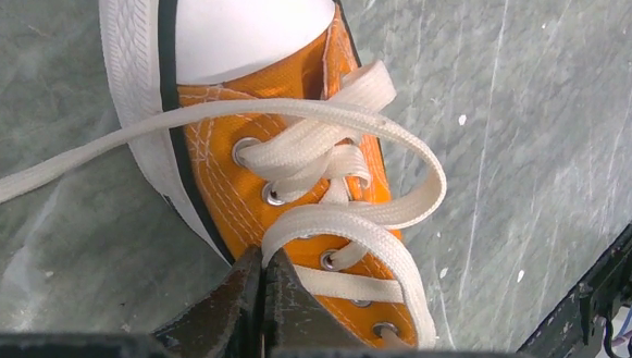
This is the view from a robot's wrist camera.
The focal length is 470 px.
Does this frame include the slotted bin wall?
No.
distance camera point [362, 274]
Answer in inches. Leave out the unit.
6.4
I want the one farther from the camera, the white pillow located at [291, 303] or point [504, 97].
No white pillow visible.
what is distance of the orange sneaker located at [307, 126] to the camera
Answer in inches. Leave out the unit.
5.2
